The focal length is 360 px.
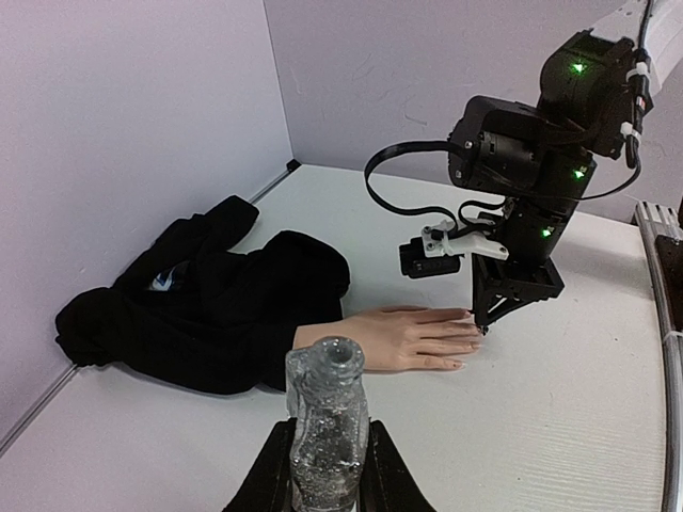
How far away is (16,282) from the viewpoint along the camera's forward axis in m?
0.35

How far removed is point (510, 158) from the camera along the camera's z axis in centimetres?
22.9

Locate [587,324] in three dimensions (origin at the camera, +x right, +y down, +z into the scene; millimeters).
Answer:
(311, 92, 361)

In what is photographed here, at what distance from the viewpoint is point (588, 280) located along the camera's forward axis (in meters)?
0.41

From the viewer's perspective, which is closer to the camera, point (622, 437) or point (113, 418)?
point (622, 437)

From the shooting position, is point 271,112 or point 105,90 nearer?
point 105,90

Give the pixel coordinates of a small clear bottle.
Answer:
(326, 416)

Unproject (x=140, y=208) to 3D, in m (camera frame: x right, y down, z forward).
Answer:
(-0.304, -0.064, 0.519)

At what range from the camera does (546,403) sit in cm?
30.2

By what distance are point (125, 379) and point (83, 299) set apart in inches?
4.56

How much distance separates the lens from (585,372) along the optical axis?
316 millimetres

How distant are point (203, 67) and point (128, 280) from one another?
1.239 ft

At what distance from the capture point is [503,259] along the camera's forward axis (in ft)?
0.95

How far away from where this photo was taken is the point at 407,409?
0.33 meters

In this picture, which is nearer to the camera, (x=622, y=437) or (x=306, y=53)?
(x=622, y=437)

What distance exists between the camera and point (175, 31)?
1.579 feet

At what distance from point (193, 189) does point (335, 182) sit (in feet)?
0.90

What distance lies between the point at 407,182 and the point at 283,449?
2.112 ft
